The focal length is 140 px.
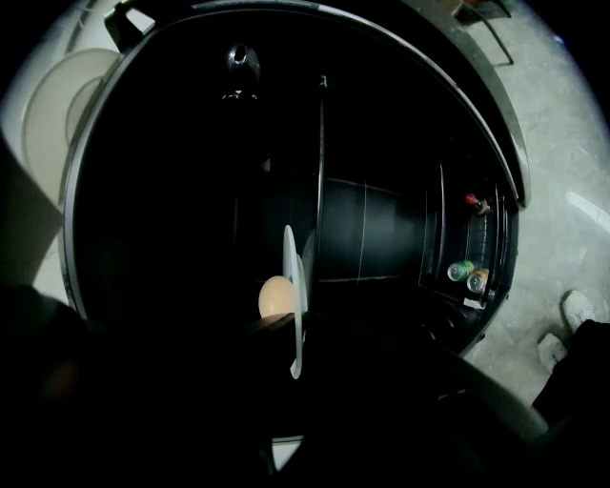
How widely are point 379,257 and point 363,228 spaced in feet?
0.37

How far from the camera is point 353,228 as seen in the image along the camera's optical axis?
14.99 inches

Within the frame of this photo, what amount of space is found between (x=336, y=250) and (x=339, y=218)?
0.276ft

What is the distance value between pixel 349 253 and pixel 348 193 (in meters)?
0.16

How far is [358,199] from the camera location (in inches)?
14.64

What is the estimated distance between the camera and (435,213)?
431mm

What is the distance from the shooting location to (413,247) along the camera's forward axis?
0.43 meters

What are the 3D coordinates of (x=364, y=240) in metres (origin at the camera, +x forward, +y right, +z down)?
(0.392, 0.172, -0.008)

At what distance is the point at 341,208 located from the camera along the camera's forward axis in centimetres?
36.5

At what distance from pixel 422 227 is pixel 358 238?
0.28m

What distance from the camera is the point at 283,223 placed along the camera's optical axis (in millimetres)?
337

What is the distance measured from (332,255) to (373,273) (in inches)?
5.98

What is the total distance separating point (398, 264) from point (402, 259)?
2.2 centimetres

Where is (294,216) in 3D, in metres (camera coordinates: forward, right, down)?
(0.339, -0.023, -0.063)

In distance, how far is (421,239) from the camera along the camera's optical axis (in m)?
0.43

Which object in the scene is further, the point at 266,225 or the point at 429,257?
the point at 429,257

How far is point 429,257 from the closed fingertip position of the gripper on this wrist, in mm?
604

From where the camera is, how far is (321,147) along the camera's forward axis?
3.90 inches

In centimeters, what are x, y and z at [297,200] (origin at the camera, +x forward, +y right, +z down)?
(33.5, -1.6, -10.2)

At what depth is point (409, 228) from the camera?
0.42 meters

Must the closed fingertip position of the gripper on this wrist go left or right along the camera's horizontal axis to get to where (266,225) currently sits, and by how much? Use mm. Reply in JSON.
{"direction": "left", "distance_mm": 83}

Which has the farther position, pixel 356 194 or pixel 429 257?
pixel 429 257

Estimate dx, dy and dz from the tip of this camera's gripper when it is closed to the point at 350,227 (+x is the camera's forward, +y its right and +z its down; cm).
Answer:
(27.2, 13.1, -9.6)
